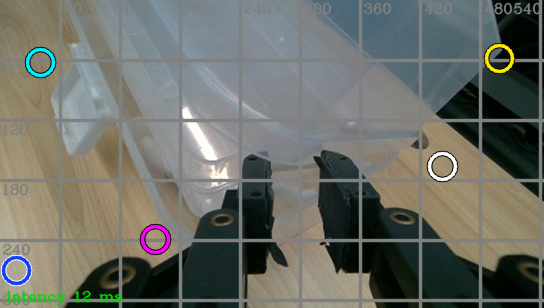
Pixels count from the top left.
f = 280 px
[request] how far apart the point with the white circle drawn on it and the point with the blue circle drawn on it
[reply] 44.6 centimeters
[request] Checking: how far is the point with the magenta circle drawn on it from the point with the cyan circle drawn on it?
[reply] 25.7 centimeters
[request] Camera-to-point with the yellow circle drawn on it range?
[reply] 147.3 centimeters
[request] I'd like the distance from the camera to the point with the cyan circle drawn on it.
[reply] 31.5 centimeters
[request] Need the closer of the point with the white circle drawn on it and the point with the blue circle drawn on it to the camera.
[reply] the point with the blue circle drawn on it
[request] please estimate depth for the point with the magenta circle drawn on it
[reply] 23.0 centimeters
